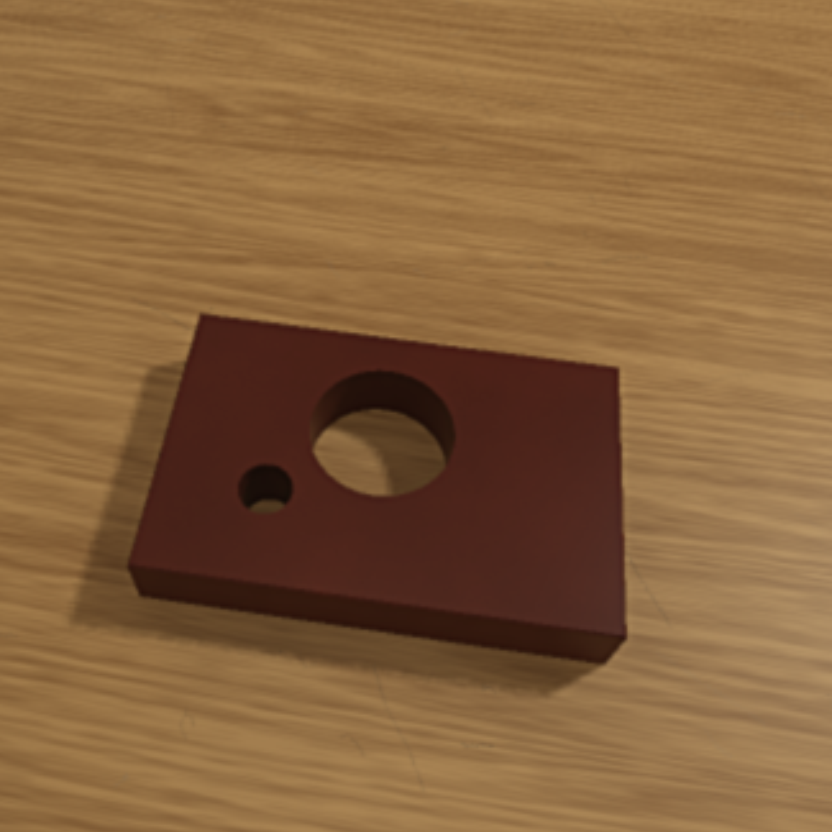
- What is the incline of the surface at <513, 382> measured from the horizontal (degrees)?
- 0 deg
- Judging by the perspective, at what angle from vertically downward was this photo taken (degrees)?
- 32 deg
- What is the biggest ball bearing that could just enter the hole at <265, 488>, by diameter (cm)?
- 1.4 cm
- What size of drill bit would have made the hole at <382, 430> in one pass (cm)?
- 3.9 cm
